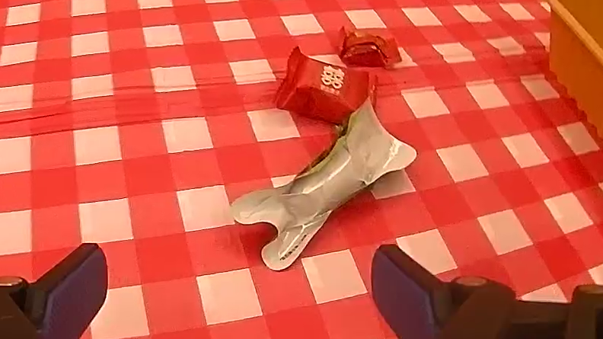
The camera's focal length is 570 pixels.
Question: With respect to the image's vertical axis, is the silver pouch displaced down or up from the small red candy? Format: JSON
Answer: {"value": "down"}

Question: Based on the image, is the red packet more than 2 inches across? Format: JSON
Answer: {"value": false}

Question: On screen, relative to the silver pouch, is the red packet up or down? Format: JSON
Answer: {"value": "up"}

